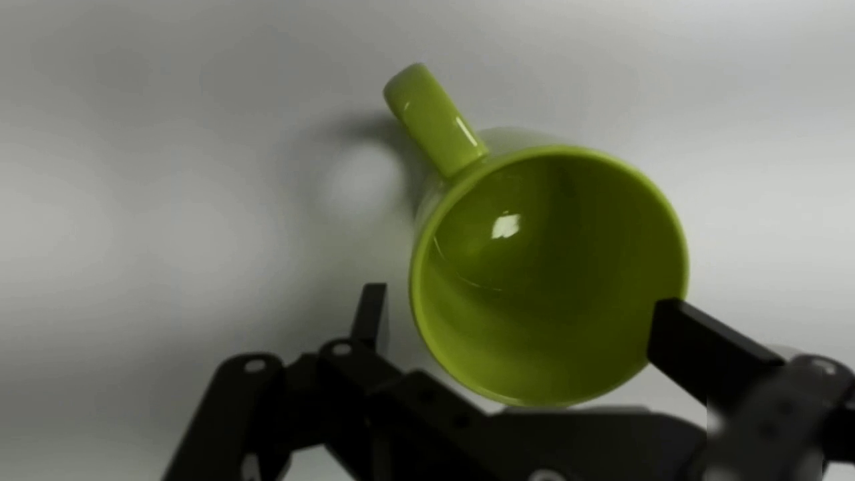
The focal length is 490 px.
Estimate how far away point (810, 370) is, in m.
0.114
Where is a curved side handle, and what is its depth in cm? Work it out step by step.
Location: (433, 119)
Edges: (411, 137), (454, 104)
Apparent size = √((454 - 411)² + (137 - 104)²) = 54 px
Actual size ≈ 1.7 cm
Depth = focal length · actual size / apparent size = 490 · 1.7 / 54 = 15.4 cm
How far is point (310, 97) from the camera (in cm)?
22.1
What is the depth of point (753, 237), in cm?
24.4
